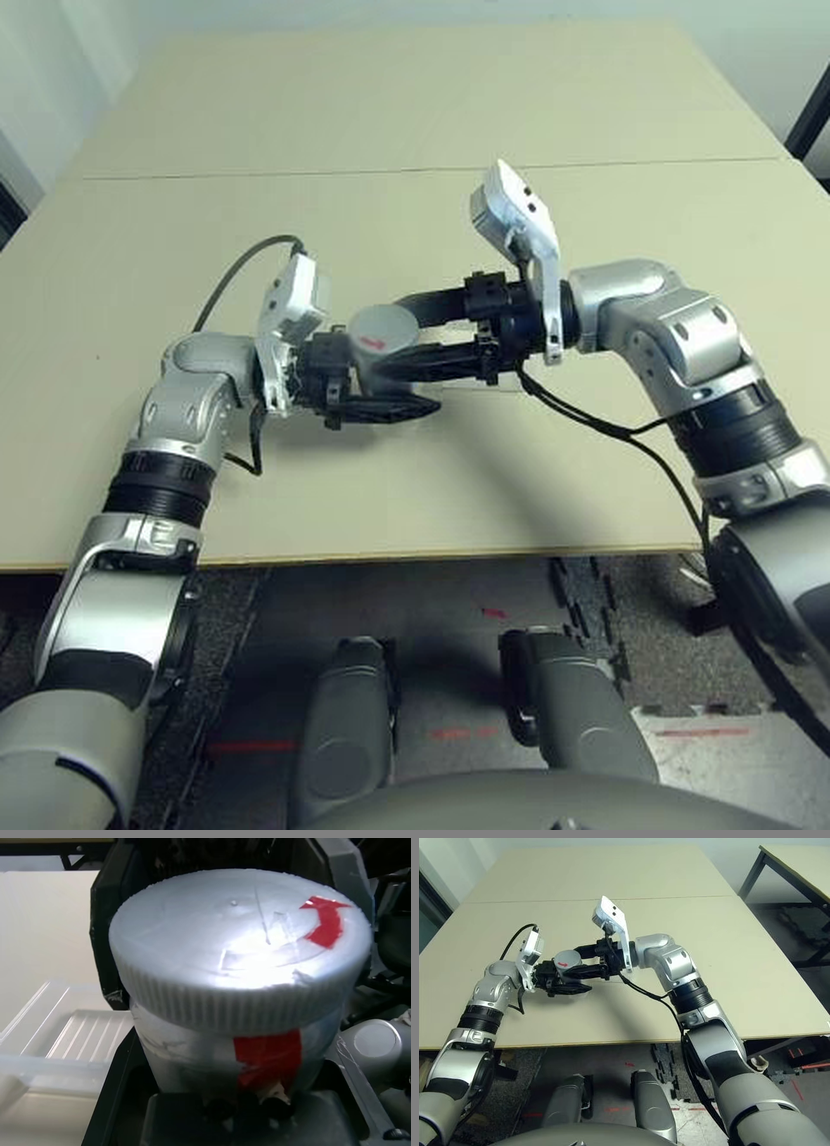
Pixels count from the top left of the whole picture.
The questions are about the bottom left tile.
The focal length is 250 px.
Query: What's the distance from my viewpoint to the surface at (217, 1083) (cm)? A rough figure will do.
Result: 6 cm.
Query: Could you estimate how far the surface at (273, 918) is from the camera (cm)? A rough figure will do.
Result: 6 cm.
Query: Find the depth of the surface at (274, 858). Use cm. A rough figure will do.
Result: 13 cm.
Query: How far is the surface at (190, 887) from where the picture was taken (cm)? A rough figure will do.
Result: 7 cm.
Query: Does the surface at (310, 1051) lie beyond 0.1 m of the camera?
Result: No.
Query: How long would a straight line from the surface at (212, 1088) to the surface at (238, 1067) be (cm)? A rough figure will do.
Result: 1 cm.
